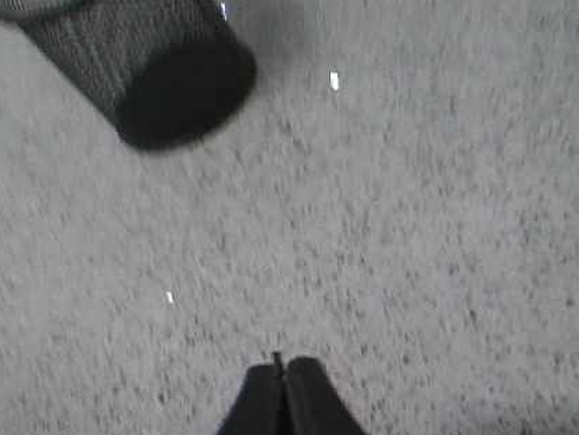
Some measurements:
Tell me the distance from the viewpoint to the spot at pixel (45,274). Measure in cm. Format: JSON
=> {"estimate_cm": 32.6}
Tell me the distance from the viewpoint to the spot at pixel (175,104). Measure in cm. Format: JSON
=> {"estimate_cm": 32.7}
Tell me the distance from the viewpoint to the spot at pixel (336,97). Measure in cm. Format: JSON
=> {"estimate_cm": 31.4}
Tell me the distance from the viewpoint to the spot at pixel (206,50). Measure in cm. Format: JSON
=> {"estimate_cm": 32.5}
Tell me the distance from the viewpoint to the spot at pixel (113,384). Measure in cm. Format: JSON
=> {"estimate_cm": 27.4}
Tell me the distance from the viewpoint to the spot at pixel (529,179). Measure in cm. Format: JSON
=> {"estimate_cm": 25.1}
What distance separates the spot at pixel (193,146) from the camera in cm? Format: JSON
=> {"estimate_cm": 33.4}
